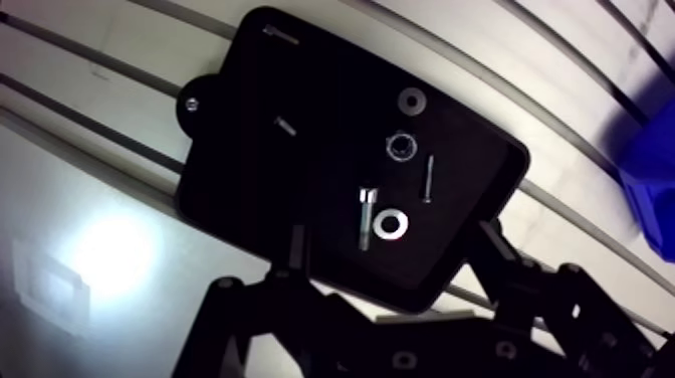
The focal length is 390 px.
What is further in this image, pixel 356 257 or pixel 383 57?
pixel 356 257

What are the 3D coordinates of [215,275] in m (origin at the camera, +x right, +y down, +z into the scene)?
(-0.081, 0.063, 0.279)

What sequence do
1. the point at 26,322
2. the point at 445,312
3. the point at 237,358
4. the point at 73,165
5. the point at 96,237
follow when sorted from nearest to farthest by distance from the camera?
the point at 237,358
the point at 73,165
the point at 96,237
the point at 445,312
the point at 26,322

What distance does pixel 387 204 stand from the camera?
255 mm

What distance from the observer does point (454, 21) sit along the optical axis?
0.210 m

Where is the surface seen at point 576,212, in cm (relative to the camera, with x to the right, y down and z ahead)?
(20.4, 1.6, 26.2)

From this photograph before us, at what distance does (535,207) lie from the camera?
0.257 meters

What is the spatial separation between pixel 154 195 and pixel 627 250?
0.410 meters

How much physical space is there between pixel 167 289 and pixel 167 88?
0.157 metres

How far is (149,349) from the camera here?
320 mm

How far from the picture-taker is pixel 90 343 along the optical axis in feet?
1.067

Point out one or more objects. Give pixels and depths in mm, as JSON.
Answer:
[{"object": "short silver screw", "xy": [284, 124], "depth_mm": 233}, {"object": "thin silver pin", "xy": [429, 181], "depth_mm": 245}, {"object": "blue plastic bin", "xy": [647, 192], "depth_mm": 210}, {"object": "shallow black plastic tray", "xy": [252, 192], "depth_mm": 254}, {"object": "silver socket-head steel bolt", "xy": [367, 213], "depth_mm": 250}, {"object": "steel hex nut", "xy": [401, 147], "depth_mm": 236}]

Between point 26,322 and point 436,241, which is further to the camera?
point 26,322

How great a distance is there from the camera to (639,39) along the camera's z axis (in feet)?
0.669

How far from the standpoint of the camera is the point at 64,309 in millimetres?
309

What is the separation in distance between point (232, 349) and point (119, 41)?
0.732 feet

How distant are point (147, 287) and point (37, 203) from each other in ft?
0.400

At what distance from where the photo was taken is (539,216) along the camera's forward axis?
26.0cm
